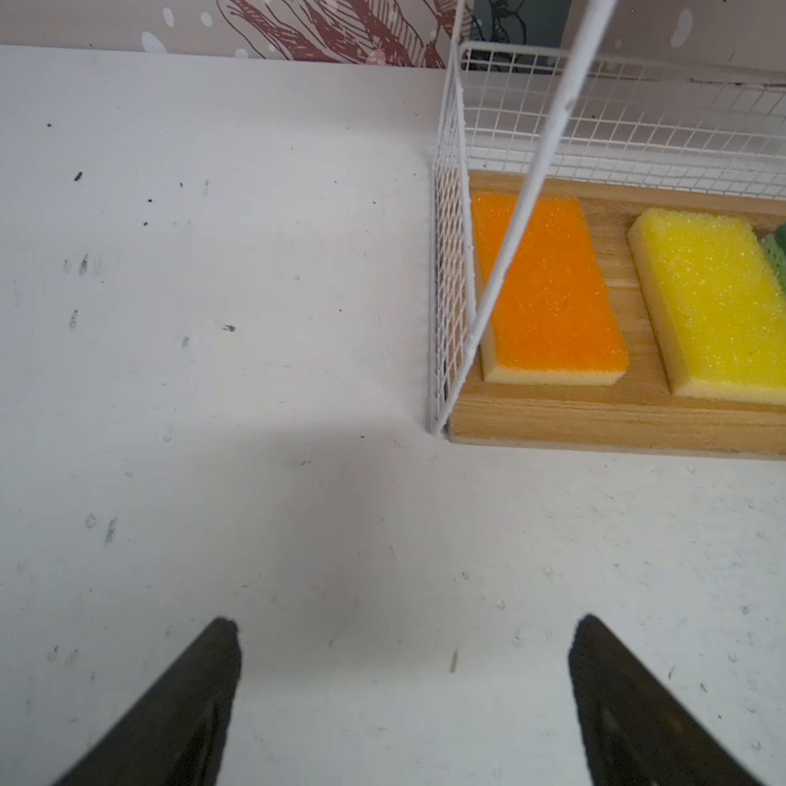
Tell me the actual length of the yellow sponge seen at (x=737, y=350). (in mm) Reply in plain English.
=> The physical length of the yellow sponge seen at (x=737, y=350) comes to roughly 117 mm.
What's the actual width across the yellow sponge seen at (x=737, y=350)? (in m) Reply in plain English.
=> The yellow sponge seen at (x=737, y=350) measures 0.076 m across.
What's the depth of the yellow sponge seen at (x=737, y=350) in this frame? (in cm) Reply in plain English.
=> The yellow sponge seen at (x=737, y=350) lies at roughly 22.9 cm from the camera.
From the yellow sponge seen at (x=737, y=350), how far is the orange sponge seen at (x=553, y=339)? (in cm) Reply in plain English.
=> A string stretched from the yellow sponge seen at (x=737, y=350) to the orange sponge seen at (x=553, y=339) would measure 9.7 cm.
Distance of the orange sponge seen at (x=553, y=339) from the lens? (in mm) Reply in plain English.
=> The range from the camera to the orange sponge seen at (x=553, y=339) is 223 mm.
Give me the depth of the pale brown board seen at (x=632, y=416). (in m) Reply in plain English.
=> Seen from the camera, the pale brown board seen at (x=632, y=416) lies at a depth of 0.228 m.
